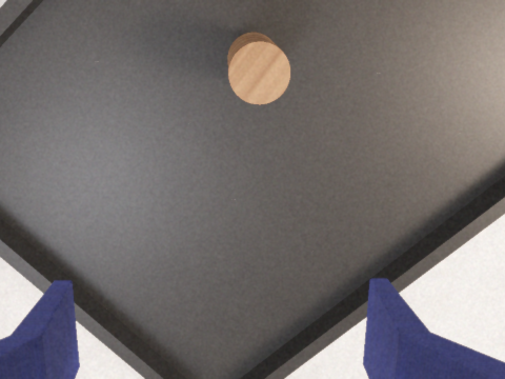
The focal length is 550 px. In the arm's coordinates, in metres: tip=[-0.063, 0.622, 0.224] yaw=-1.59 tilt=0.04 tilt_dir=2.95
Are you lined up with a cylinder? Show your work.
Cylinder: pixel (258, 68)
Going straight down, the gripper lands at: (223, 141)
Gap right in the picture: about 0.014 m
Gap up in the picture: about 0.044 m
Picture right, in the arm's axes = (cos(yaw), sin(yaw)) = (cos(-1.59), sin(-1.59)) = (-0.019, -1.000)
Picture up, in the arm's axes = (-sin(yaw), cos(yaw)) = (1.000, -0.019)
Move = gap right * picture right + gap up * picture up = 0.014 * (-0.019, -1.000) + 0.044 * (1.000, -0.019) = (0.044, -0.015) m
Goal = tip + move = (-0.063, 0.622) + (0.044, -0.015) = (-0.019, 0.607) m
Distance to move = sqrt(0.044^2 + (-0.015)^2) = 0.046 m
Lined up (within 0.02 m)? 0.046 >= 0.02, so no
